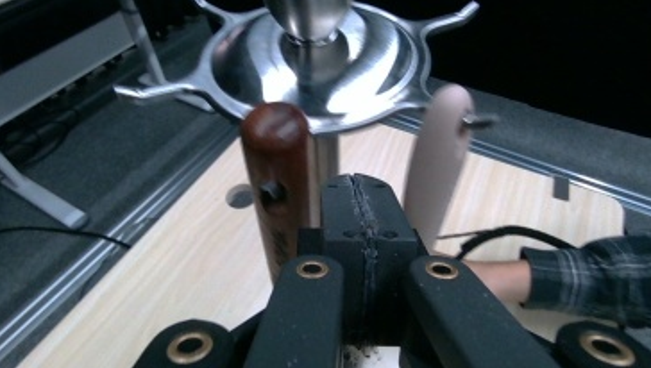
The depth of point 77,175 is 1.58 metres.
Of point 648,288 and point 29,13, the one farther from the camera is point 29,13.
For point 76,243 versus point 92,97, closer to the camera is point 76,243.
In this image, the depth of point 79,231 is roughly 1.41 metres.
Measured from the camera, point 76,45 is 1.55 metres away.
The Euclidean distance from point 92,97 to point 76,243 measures 0.89 metres.
